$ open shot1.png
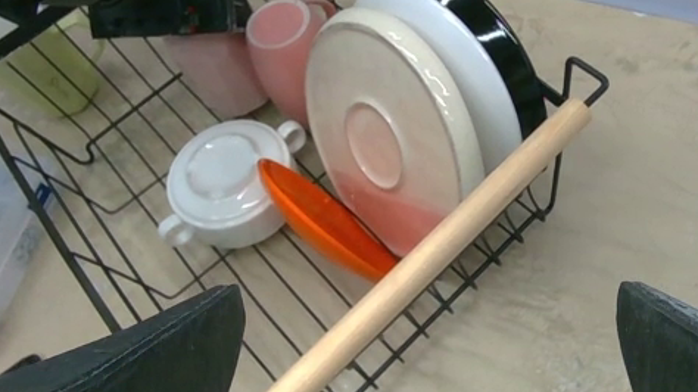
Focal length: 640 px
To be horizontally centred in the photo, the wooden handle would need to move left.
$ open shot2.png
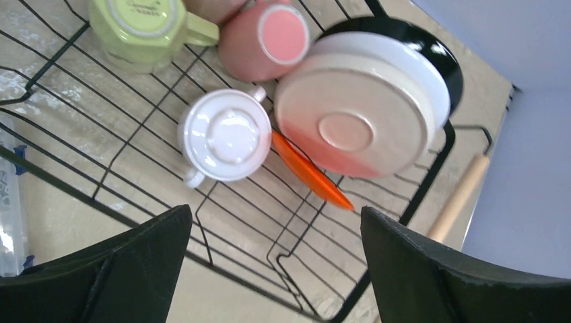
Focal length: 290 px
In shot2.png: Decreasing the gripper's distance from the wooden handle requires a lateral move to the right.
